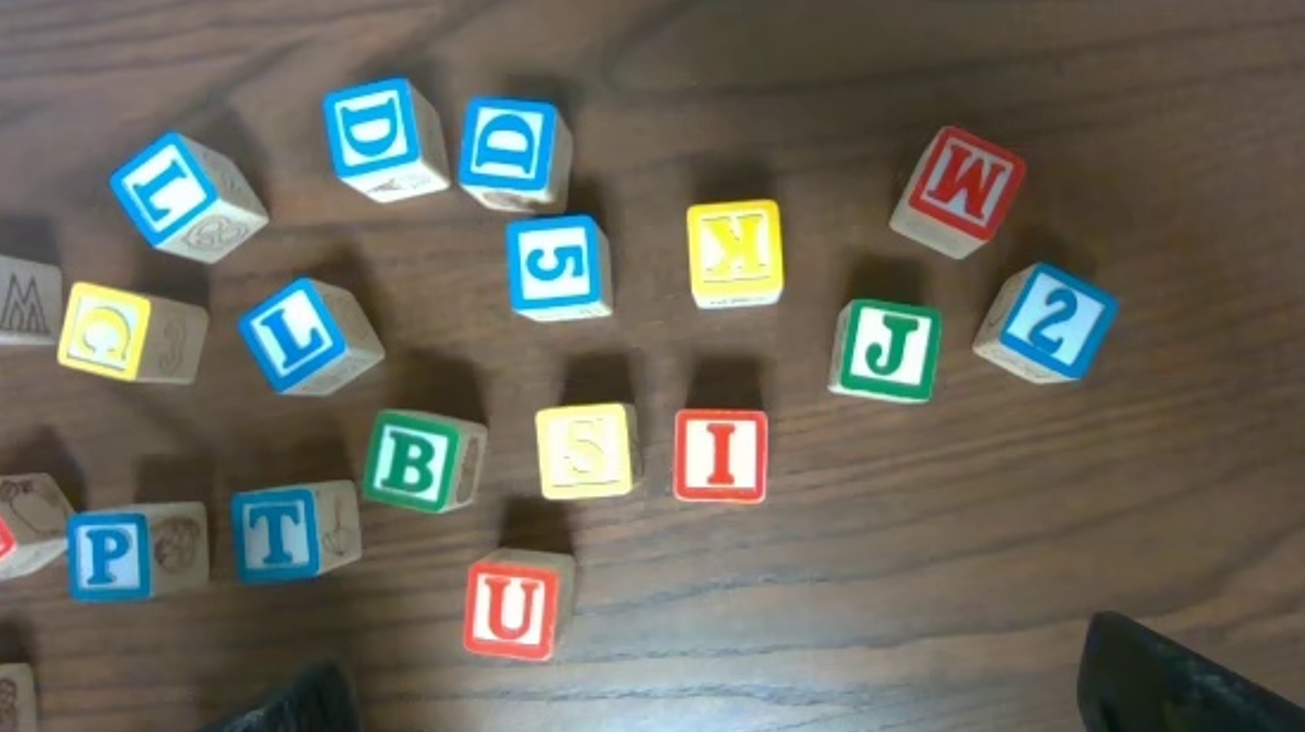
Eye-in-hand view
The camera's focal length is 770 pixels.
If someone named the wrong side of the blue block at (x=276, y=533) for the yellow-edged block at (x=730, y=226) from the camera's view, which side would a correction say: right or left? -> right
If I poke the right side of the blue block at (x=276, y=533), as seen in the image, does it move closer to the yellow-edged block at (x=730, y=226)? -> no
